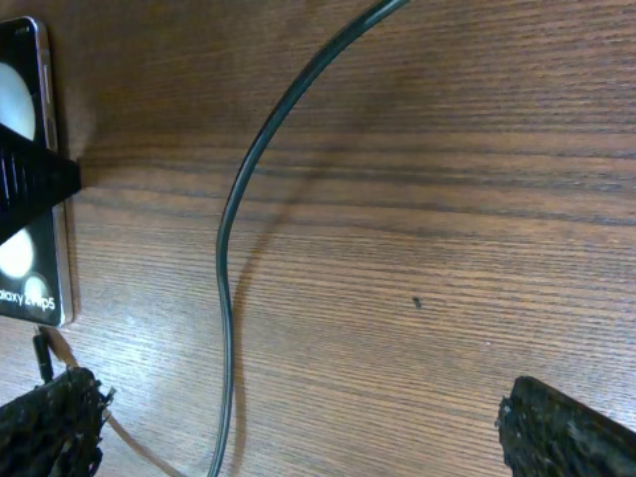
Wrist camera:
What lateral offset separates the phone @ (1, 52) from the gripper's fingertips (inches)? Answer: Left by 6.4 inches
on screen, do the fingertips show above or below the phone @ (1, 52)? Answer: Below
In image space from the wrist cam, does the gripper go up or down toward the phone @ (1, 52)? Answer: Up
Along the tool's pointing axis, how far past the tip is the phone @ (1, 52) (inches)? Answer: 6.8 inches
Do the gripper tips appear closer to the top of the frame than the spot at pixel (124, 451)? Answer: Yes
